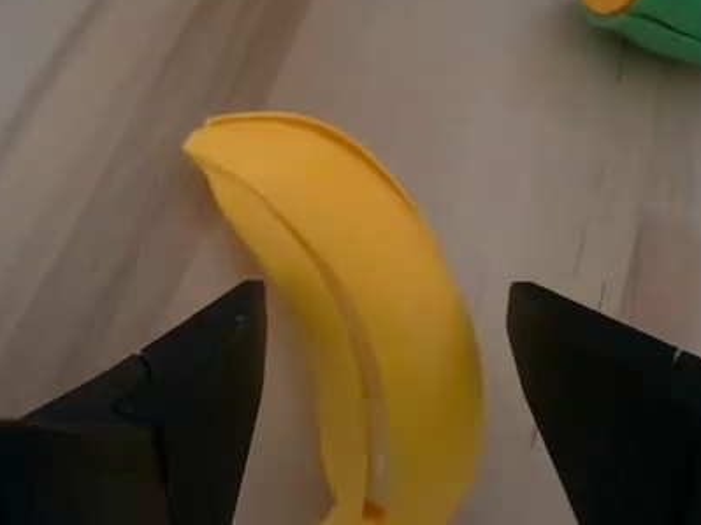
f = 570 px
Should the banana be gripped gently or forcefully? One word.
Gently
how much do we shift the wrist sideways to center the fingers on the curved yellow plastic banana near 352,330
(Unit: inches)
Left 0.3 inches.
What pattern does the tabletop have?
It has streaky wood grain with a few dark marks.
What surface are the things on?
They are on a pale wooden surface.
